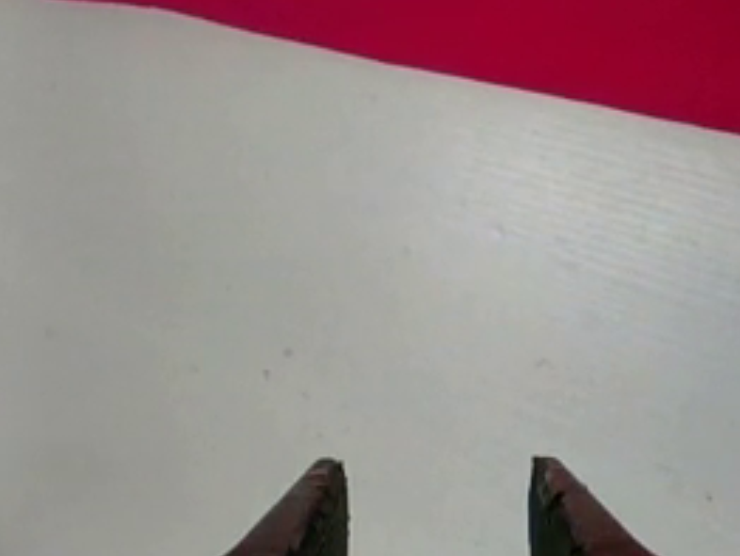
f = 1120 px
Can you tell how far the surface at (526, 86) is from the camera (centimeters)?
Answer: 30.6 centimeters
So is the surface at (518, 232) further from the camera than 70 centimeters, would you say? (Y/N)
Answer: N
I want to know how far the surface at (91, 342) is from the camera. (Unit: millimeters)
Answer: 460 millimeters
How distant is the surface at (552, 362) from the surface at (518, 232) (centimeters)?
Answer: 4.0 centimeters
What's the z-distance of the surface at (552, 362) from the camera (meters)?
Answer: 0.327 meters
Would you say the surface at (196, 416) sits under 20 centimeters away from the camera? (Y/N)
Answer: N
